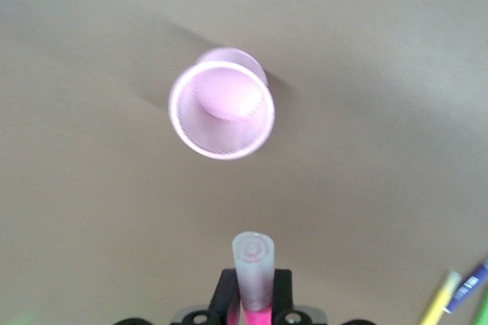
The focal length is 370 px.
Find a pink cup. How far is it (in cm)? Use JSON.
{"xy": [220, 104], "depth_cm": 41.2}
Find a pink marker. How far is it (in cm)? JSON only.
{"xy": [252, 248], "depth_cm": 13.8}
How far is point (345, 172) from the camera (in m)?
0.47
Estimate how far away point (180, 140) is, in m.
0.43
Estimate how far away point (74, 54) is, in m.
0.39
